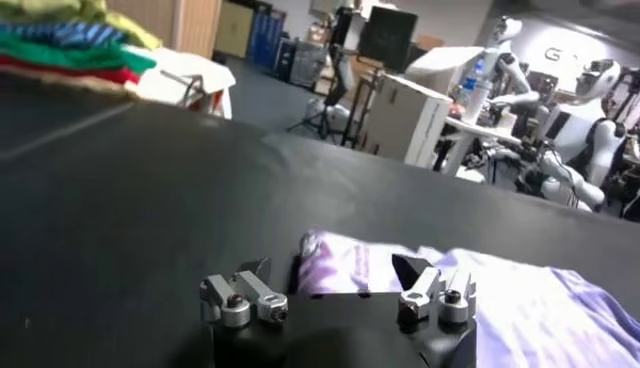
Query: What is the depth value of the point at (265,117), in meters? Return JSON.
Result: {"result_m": 3.653}
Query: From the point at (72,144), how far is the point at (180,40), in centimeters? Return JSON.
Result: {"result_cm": 176.8}
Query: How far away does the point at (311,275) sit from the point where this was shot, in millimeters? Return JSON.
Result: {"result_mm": 233}
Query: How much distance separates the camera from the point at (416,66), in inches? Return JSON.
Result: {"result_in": 108.9}
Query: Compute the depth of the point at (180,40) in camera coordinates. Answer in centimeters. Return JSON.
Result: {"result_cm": 185.8}
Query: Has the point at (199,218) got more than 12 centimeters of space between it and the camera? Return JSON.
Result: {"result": true}
